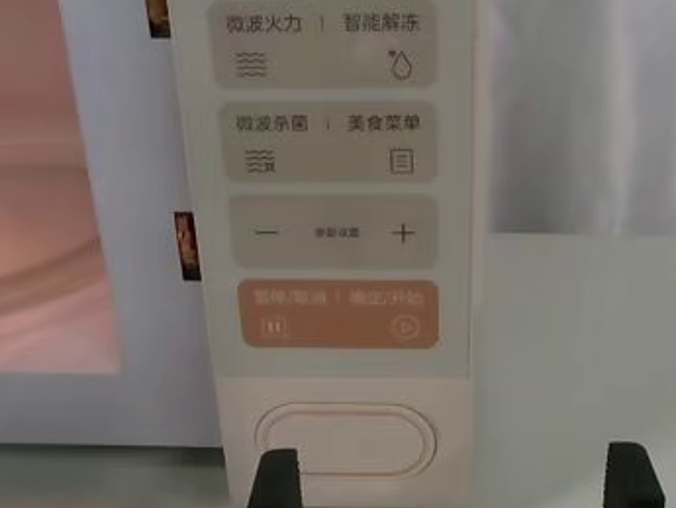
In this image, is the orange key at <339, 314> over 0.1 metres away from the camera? yes
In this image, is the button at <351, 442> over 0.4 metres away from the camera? no
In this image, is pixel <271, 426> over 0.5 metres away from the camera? no
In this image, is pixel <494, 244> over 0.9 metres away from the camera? no
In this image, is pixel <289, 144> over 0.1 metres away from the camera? yes
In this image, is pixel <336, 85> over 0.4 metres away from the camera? no
